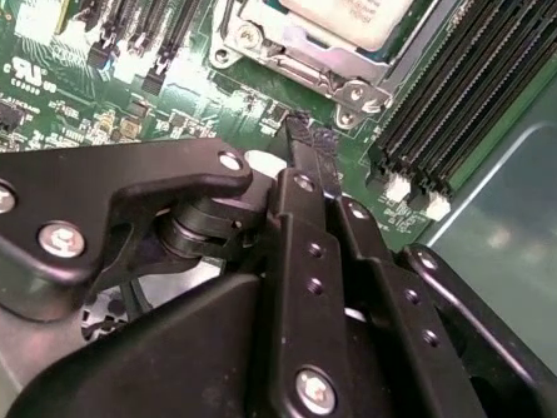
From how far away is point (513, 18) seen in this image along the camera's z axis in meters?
0.178

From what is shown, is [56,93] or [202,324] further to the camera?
[56,93]

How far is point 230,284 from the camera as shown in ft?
0.279

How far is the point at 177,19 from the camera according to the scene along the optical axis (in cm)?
17.5

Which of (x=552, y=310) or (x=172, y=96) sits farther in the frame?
(x=172, y=96)

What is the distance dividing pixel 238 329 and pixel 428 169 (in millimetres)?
155

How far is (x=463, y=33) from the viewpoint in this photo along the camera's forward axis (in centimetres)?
18.1

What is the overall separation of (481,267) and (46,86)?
0.184 metres

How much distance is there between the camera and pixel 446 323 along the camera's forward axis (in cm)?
11.0

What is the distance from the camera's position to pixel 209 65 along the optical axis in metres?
0.187

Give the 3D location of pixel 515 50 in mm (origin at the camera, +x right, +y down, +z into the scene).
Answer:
(88, -59, 185)

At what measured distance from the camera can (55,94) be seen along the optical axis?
19.2cm

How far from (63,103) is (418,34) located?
140mm

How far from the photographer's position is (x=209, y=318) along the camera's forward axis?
75 mm

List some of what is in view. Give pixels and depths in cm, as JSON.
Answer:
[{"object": "cpu cover", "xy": [299, 56], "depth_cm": 18.1}]

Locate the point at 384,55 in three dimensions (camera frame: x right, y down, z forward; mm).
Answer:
(40, -57, 184)

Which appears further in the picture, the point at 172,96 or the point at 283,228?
the point at 172,96

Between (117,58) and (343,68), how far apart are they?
0.082 m
